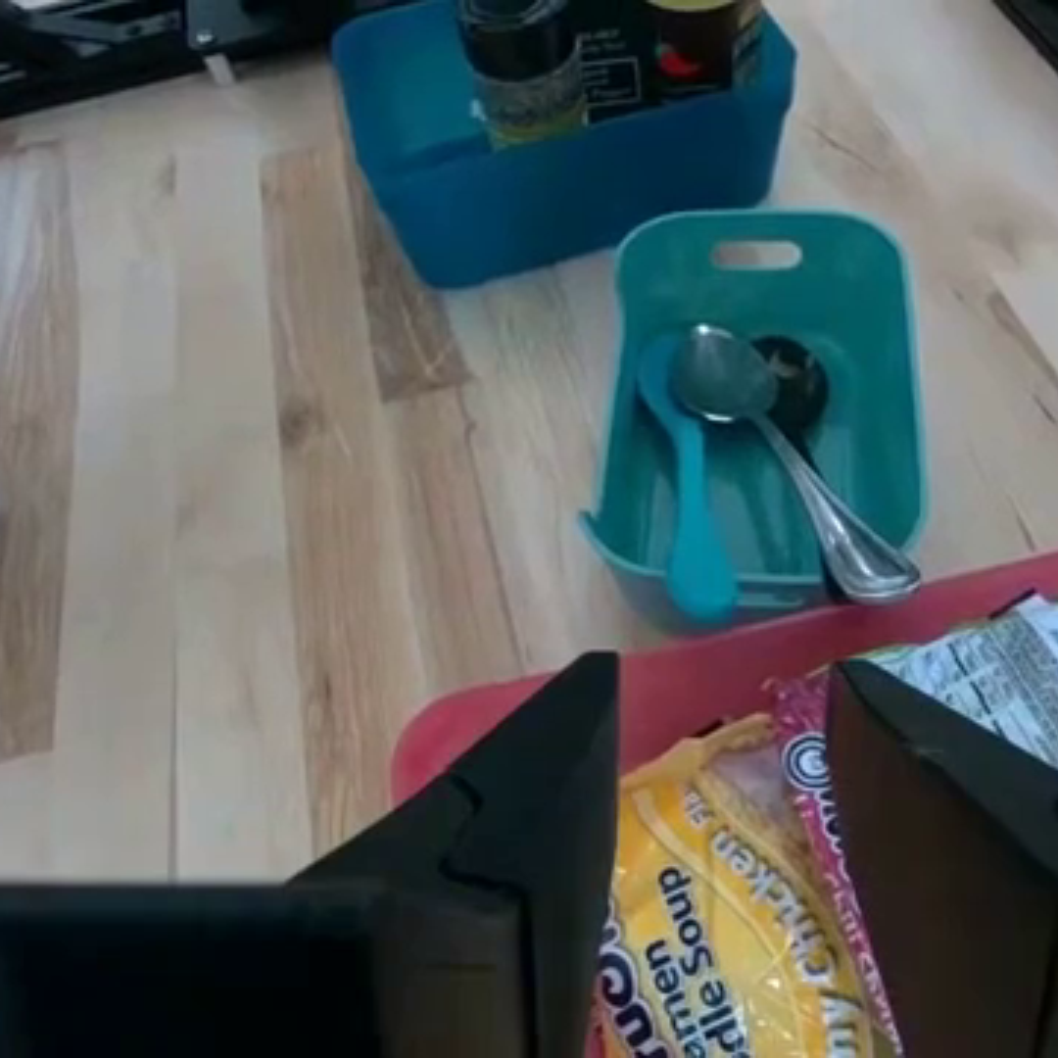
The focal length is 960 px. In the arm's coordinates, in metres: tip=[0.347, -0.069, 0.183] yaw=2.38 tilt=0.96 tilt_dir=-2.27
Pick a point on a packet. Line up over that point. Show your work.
Packet: at (727, 965)
Spot straight below the gripper: (734, 957)
Offset right in the image ≈ -0.001 m
Offset up in the image ≈ -0.001 m
Image right, in the arm's axes = (cos(yaw), sin(yaw)) = (cos(2.38), sin(2.38)) = (-0.724, 0.690)
Image up, in the arm's axes = (-sin(yaw), cos(yaw)) = (-0.690, -0.724)
Move = offset right × image right + offset up × image up = -0.001 × (-0.724, 0.690) + (-0.001) × (-0.690, -0.724) = (0.001, 0.000) m
Target = tip + move = (0.347, -0.069) + (0.001, 0.000) = (0.348, -0.069) m
Length of the move = √(0.001² + 0.000²) = 0.001 m
Already lined up (within 0.02 m)? 0.001 < 0.02, so yes
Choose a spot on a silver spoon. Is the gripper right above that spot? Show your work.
Silver spoon: at (718, 371)
Spot straight below the gripper: (734, 957)
Offset right in the image ≈ 0.004 m
Offset up in the image ≈ 0.213 m
Image right, in the arm's axes = (cos(yaw), sin(yaw)) = (cos(2.38), sin(2.38)) = (-0.724, 0.690)
Image up, in the arm's axes = (-sin(yaw), cos(yaw)) = (-0.690, -0.724)
Move = offset right × image right + offset up × image up = 0.004 × (-0.724, 0.690) + 0.213 × (-0.690, -0.724) = (-0.150, -0.151) m
Target = tip + move = (0.347, -0.069) + (-0.150, -0.151) = (0.197, -0.220) m
Length of the move = √((-0.150)² + (-0.151)²) = 0.213 m
Lined up (within 0.02 m)? 0.213 ≥ 0.02, so no
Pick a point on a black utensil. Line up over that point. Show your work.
Black utensil: at (797, 368)
Spot straight below the gripper: (734, 957)
Offset right in the image ≈ 0.036 m
Offset up in the image ≈ 0.218 m
Image right, in the arm's axes = (cos(yaw), sin(yaw)) = (cos(2.38), sin(2.38)) = (-0.724, 0.690)
Image up, in the arm's axes = (-sin(yaw), cos(yaw)) = (-0.690, -0.724)
Move = offset right × image right + offset up × image up = 0.036 × (-0.724, 0.690) + 0.218 × (-0.690, -0.724) = (-0.176, -0.133) m
Target = tip + move = (0.347, -0.069) + (-0.176, -0.133) = (0.171, -0.202) m
Length of the move = √((-0.176)² + (-0.133)²) = 0.221 m
Already lined up (within 0.02 m)? 0.221 ≥ 0.02, so no
